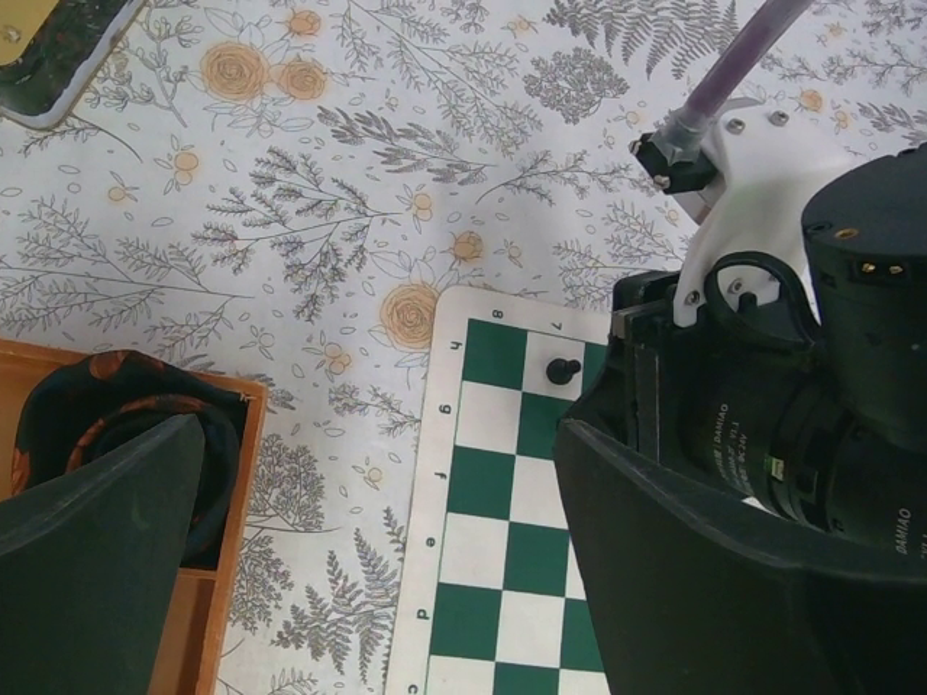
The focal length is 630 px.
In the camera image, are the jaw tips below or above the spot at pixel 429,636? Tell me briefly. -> The jaw tips appear above the spot at pixel 429,636 in the camera image.
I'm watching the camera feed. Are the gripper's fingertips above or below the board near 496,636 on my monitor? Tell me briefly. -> The gripper's fingertips appear above the board near 496,636 in the picture.
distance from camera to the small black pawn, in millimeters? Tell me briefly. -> About 363 mm.
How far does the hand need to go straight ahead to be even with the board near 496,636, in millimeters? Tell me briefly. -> It's 17 mm.
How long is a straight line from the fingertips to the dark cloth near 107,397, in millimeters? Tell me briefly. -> 158 mm away.
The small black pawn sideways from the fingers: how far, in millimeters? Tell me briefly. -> My estimate is 104 mm to the right.
